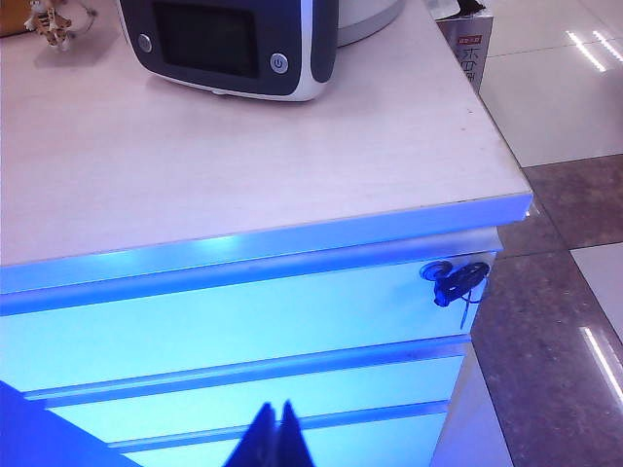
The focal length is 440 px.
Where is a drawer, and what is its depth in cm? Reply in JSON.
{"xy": [407, 383], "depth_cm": 48.7}
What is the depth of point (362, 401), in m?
0.52
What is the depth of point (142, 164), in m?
0.31
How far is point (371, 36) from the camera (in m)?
0.39
